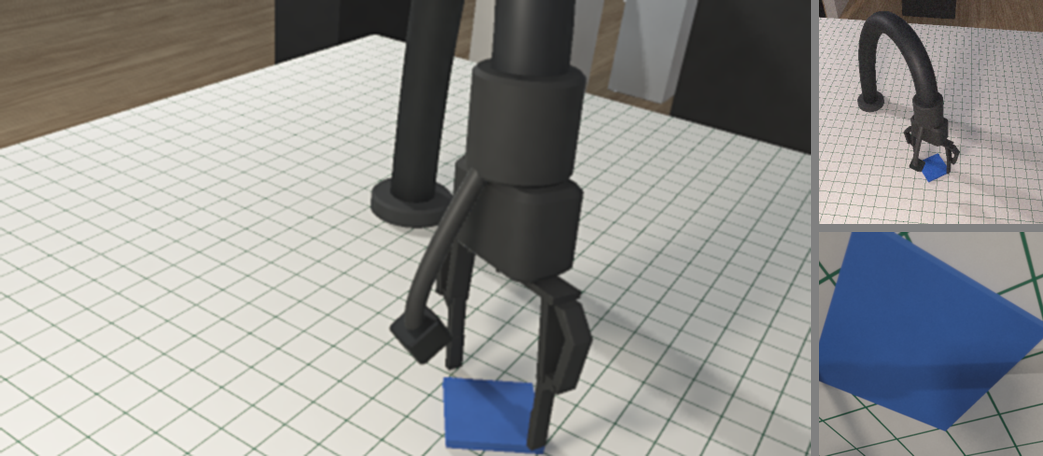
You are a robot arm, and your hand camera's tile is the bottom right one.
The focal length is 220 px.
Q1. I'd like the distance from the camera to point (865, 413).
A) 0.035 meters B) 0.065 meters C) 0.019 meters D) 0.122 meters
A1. D)

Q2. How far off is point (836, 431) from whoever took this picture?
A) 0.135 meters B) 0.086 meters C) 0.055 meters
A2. A)

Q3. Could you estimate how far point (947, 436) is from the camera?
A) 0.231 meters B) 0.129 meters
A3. B)

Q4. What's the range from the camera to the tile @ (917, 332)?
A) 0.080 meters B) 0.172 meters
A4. A)

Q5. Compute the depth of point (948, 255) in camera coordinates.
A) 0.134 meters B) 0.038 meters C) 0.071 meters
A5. C)

